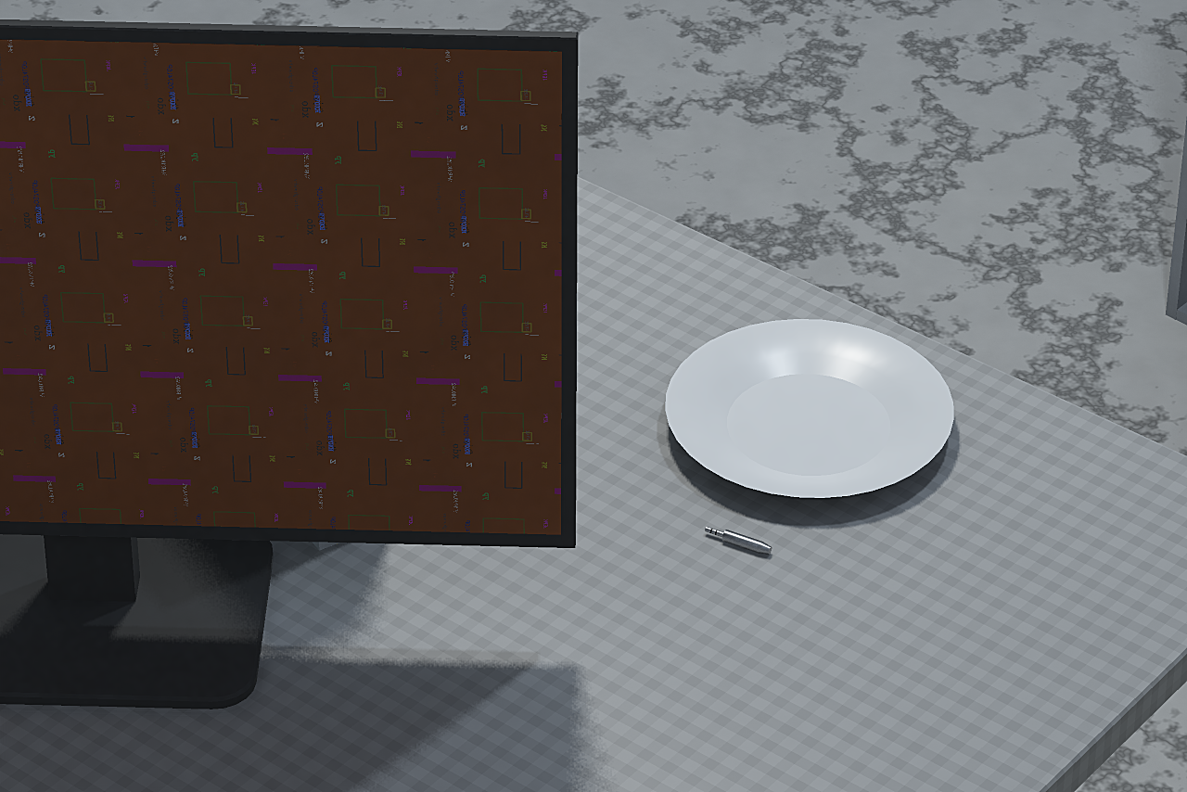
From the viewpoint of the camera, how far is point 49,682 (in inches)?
107.90

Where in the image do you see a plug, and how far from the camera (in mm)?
[741,541], 2857 mm

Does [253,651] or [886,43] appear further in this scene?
[886,43]

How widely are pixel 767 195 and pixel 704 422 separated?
67.51 inches

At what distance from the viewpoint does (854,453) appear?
293.2cm

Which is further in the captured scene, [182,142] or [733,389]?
[733,389]

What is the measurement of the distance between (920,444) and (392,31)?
0.58 metres

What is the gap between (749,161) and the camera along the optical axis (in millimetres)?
4691

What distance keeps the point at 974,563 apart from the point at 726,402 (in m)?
0.22

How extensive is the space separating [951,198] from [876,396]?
1.68m

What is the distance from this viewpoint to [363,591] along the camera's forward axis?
111.25 inches

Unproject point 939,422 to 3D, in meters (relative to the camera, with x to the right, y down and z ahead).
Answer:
(0.231, 0.018, 2.938)

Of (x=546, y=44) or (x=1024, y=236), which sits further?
(x=1024, y=236)

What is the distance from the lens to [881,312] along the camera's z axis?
4.48 metres

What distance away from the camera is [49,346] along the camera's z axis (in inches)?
104.87

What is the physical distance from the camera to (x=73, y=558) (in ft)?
9.12

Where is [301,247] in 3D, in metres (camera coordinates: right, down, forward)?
(-0.173, -0.088, 2.612)

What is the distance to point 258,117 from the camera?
2555mm
